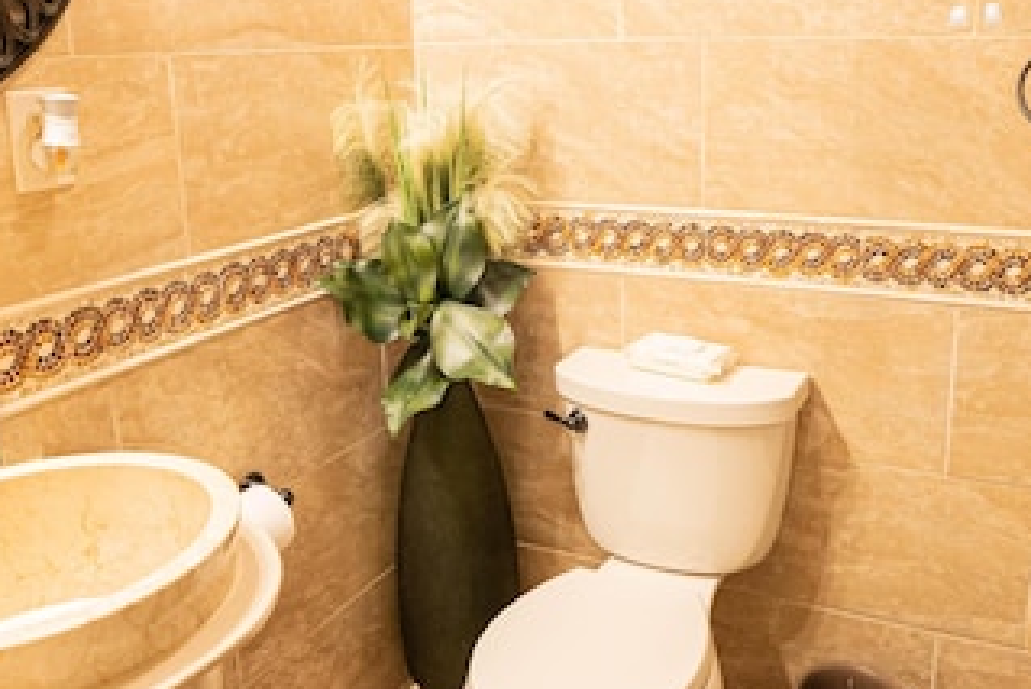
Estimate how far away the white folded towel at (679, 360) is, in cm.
175.3
